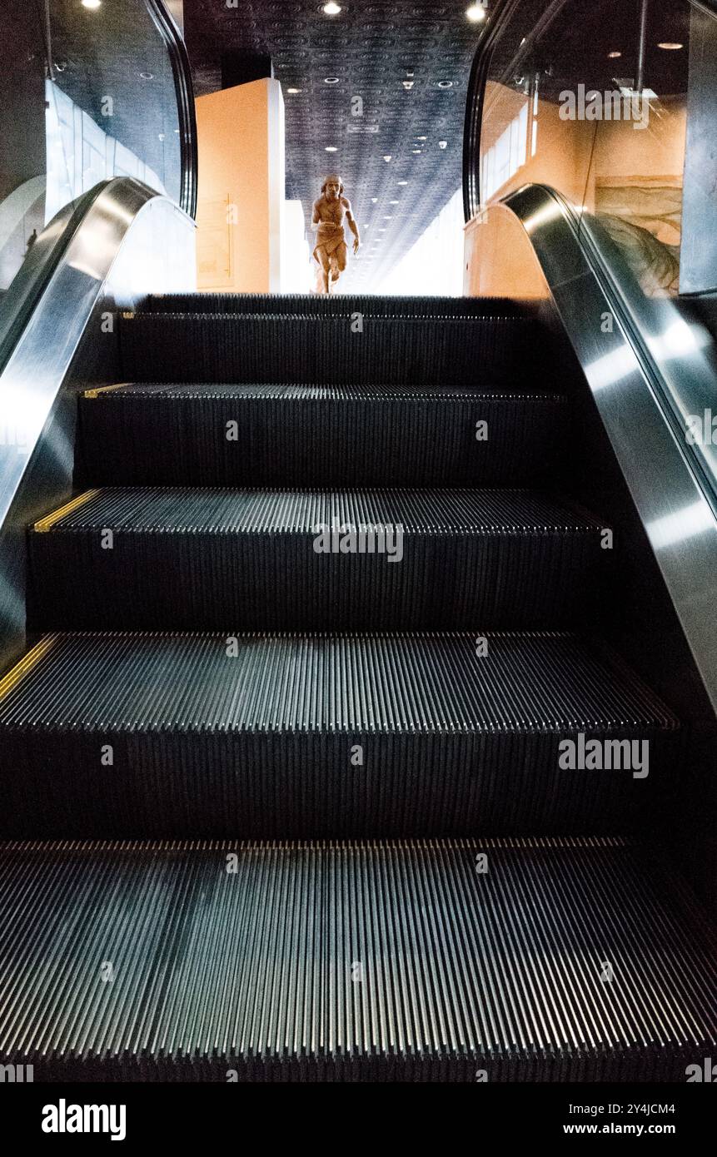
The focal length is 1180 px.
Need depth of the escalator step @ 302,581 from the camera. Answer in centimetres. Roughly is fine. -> Around 206 cm
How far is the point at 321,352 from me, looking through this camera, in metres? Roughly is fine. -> Around 2.45 m
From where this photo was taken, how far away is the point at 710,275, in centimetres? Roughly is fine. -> Around 204 cm
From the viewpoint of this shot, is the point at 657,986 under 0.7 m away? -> No
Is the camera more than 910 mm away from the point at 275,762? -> Yes
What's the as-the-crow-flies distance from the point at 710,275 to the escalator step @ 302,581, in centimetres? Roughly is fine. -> Around 88 cm
